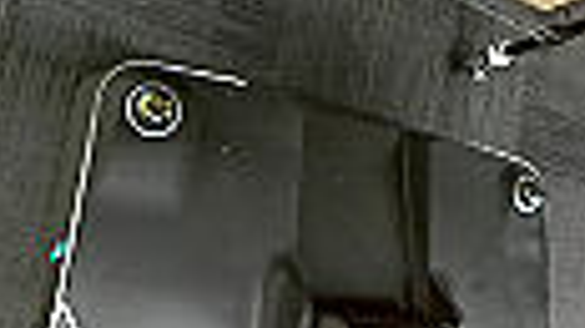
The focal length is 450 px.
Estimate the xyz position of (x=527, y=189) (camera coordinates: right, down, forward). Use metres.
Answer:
(0.339, 0.037, 0.663)

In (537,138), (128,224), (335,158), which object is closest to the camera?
(128,224)

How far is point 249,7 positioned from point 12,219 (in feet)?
1.679

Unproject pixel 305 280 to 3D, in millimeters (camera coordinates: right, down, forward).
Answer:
(14, 134, 515)

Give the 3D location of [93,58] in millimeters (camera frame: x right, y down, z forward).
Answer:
(-303, -161, 685)

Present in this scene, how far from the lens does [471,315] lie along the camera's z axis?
58.3 centimetres

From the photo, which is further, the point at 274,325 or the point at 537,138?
the point at 537,138

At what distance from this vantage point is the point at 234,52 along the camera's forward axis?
78.8cm

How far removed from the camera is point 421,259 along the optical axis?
22.78 inches

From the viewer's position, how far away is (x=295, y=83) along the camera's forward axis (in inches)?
32.94

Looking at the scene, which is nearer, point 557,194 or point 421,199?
point 421,199

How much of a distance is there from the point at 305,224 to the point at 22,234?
1.336 ft

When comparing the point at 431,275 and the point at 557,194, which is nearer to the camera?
the point at 431,275

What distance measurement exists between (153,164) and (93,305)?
0.142 metres

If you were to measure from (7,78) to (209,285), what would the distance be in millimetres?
446

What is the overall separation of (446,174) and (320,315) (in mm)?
281

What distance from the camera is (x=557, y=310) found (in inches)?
43.13

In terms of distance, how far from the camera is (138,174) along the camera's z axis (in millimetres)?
431

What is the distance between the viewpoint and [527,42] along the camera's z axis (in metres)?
0.900

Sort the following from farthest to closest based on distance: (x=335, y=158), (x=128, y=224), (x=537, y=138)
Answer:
(x=537, y=138), (x=335, y=158), (x=128, y=224)

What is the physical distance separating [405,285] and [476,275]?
0.334ft

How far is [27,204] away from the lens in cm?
62.8

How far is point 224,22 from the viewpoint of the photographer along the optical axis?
2.577 ft
